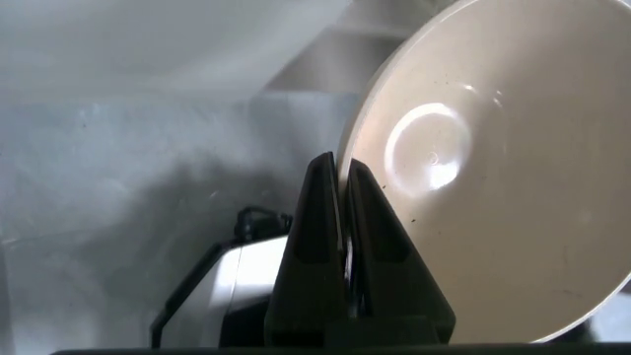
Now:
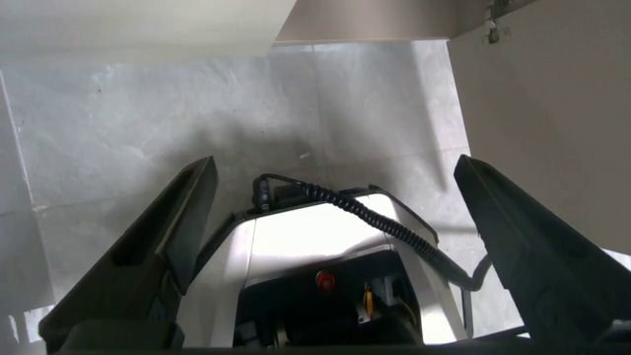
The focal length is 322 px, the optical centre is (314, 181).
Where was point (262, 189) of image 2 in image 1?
[246, 220]
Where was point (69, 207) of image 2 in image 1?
[41, 239]
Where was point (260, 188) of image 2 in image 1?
[244, 219]
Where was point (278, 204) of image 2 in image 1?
[257, 235]
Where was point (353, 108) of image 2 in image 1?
[321, 149]
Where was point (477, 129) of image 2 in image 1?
hidden
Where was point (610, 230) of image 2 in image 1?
hidden
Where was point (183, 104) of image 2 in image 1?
[166, 141]
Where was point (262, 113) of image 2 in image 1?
[240, 152]
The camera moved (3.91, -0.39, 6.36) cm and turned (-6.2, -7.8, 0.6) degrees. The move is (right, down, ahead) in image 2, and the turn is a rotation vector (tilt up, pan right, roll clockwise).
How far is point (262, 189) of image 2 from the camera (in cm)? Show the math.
Same point in image 1: (246, 220)
Lens distortion: small
With the camera's turn undone = (246, 220) rotated by (6.2, 7.8, -0.6) degrees = (291, 185)
Disparity in x = 291 - 262 = 29 px
Pixels from centre = 291 - 314 = -23 px
Depth = (focal length · move right - pixels from centre · move ahead) / disparity = (322 · 3.91 - (-23) · 6.36) / 29 = (1259.02 - (-146.28)) / 29 = 1405.3 / 29 = 48.5 cm
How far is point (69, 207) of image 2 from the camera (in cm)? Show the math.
Same point in image 1: (41, 239)
Lens distortion: small
With the camera's turn undone = (41, 239) rotated by (6.2, 7.8, -0.6) degrees = (112, 202)
Disparity in x = 112 - 69 = 43 px
Pixels from centre = 112 - 314 = -202 px
Depth = (focal length · move right - pixels from centre · move ahead) / disparity = (322 · 3.91 - (-202) · 6.36) / 43 = (1259.02 - (-1284.72)) / 43 = 2543.74 / 43 = 59.2 cm
